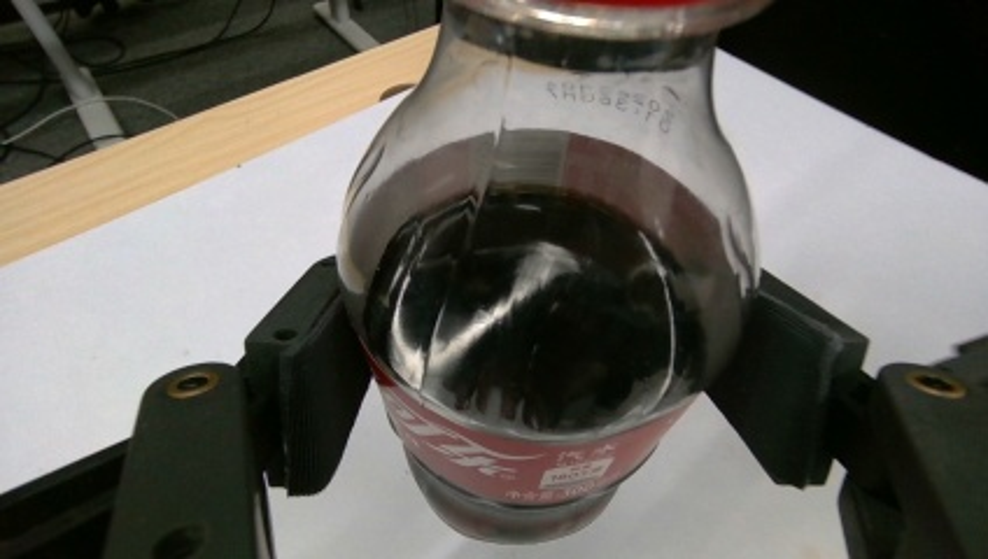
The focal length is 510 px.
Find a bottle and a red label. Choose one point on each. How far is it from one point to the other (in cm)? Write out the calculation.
Bottle: pixel (546, 255), depth ≈ 6.6 cm
Red label: pixel (513, 471), depth ≈ 7.9 cm
Offset across the image ≈ 3.3 cm
Depth offset = 7.9 - 6.6 = 1.3 cm
Distance = sqrt(offset across the image^2 + depth offset^2) = sqrt(3.3^2 + 1.3^2) = 3.5 cm
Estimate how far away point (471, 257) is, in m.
0.07
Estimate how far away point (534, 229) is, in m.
0.07
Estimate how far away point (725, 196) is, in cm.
7.2
